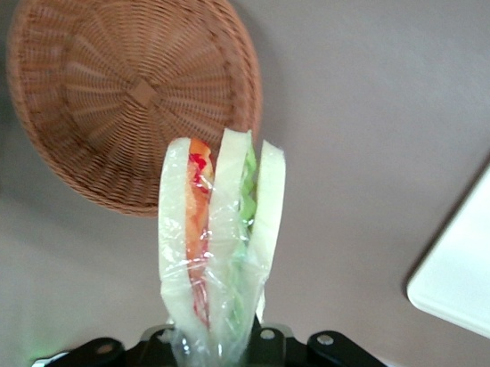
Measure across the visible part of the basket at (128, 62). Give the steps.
Physical size: about 28.8 cm
Edges: (12, 93), (261, 93)
Apparent size = 261 - 12 = 249 px
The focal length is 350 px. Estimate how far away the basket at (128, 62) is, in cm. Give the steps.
Distance from the camera = focal length * physical size / apparent size = 350 * 28.8 / 249 = 40.5 cm
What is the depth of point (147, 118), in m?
0.44
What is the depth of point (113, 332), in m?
0.58
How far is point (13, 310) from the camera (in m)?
0.59
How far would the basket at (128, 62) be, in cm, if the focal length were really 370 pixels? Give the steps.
Distance from the camera = focal length * physical size / apparent size = 370 * 28.8 / 249 = 42.8 cm
